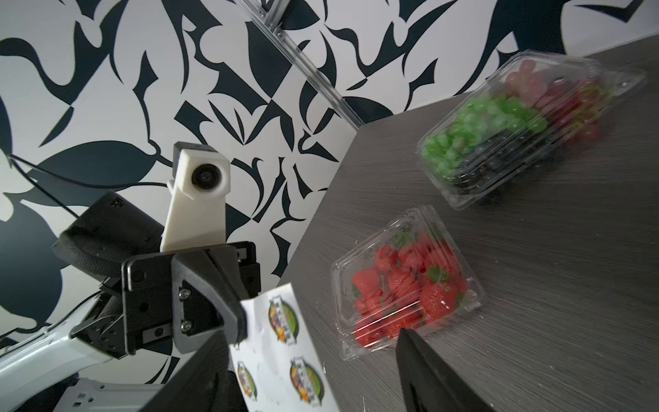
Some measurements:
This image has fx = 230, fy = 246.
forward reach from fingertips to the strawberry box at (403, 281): 18.6 cm
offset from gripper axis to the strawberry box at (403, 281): 11.9 cm right, 14.3 cm down
